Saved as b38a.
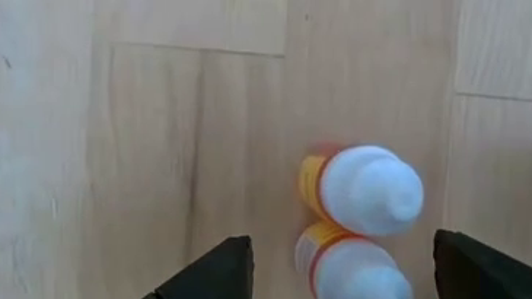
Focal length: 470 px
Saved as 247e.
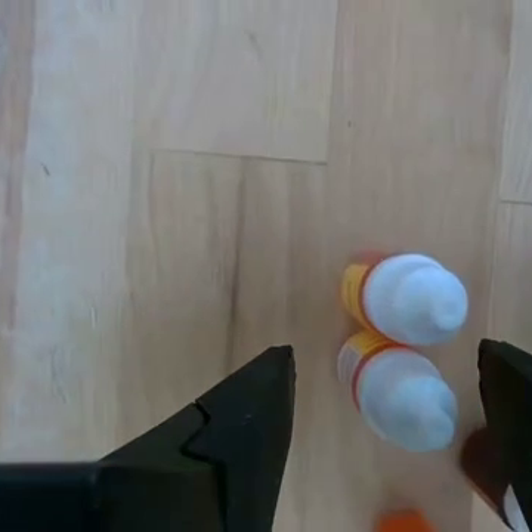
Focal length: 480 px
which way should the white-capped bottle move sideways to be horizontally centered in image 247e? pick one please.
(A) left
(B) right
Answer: (A) left
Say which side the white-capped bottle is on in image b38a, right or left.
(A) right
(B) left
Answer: (A) right
